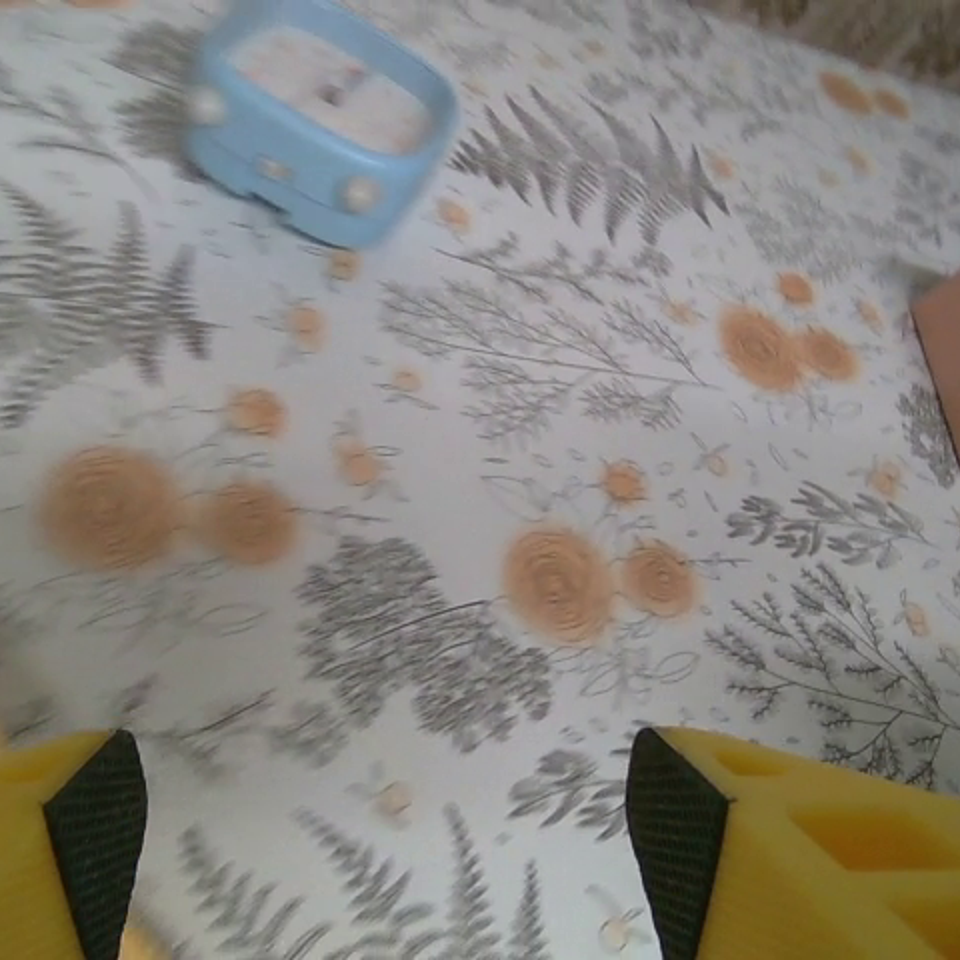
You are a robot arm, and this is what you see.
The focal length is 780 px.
### How much distance separates the camera from the small blue container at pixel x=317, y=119?
11.0 inches

### Work out how much the end effector should move sideways and vertically to point at the small blue container.
left by 0.9 inches, up by 2.6 inches

